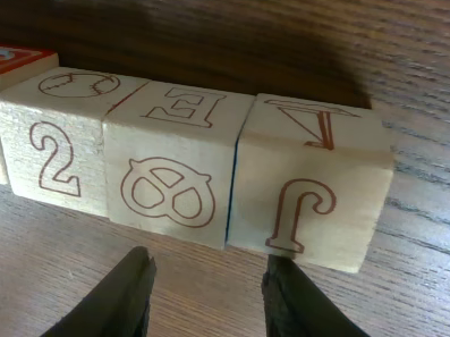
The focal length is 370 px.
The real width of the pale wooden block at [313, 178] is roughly 3.0 cm.
